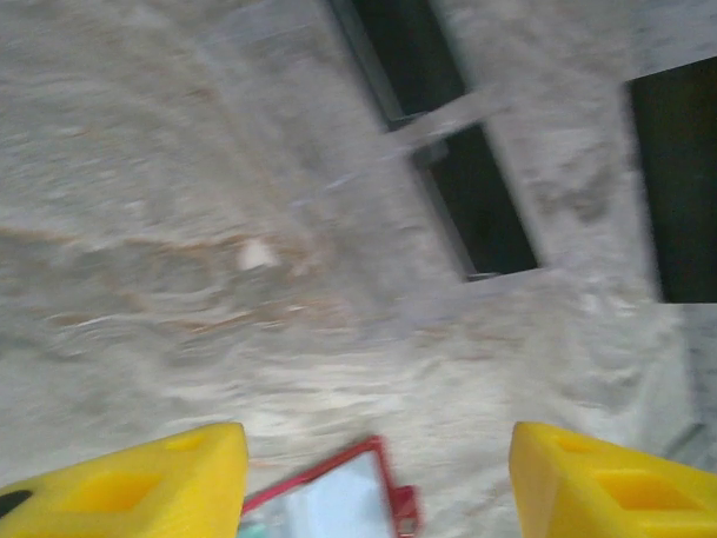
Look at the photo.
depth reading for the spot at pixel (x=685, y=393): 0.591 m.
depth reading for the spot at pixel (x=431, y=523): 0.315 m.
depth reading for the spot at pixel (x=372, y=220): 0.311 m.
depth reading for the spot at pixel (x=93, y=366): 0.208 m.
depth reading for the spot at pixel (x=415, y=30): 0.234 m.
